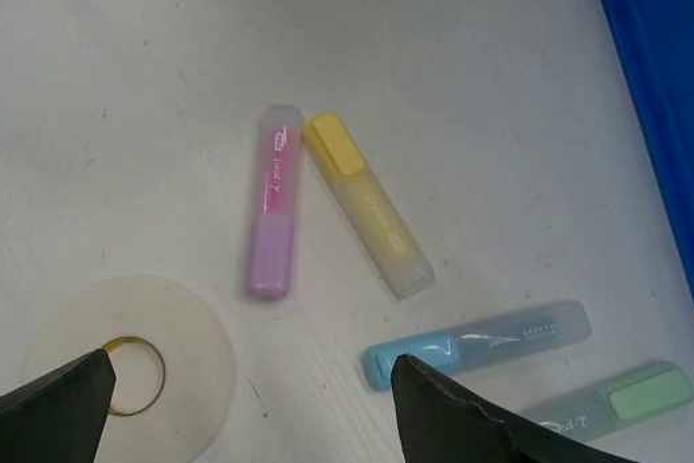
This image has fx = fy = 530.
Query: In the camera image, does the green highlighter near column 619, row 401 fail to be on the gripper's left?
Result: yes
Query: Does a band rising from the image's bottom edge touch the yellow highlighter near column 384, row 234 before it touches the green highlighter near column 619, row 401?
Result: no
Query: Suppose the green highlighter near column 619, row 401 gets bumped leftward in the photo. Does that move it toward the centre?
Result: yes
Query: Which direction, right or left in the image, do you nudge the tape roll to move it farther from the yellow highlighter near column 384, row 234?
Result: left
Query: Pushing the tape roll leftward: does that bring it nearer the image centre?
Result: no
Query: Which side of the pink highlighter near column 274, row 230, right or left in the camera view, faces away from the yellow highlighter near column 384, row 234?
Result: left
